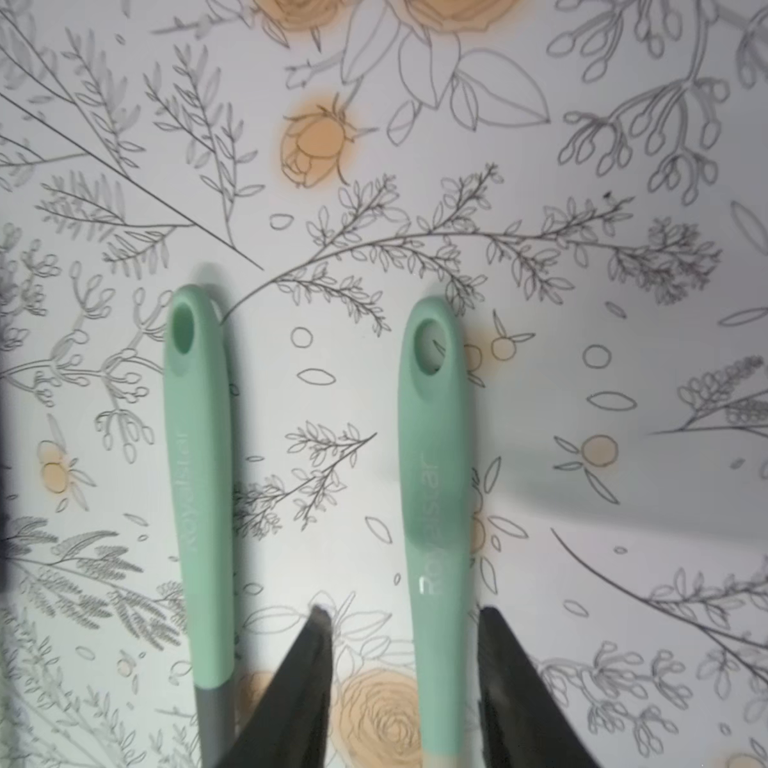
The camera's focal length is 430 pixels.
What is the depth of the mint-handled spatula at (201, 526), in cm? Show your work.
Actual span ≈ 1.6 cm
Endpoints: (176, 527), (231, 525)
Span in pixels = √((231 - 176)² + (527 - 525)²) = 55 px
Distance from the camera = focal length × actual span / span in pixels = 430 × 1.6 / 55 = 12.5 cm
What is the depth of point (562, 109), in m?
0.103
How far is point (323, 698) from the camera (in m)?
0.084
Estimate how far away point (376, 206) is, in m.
0.115
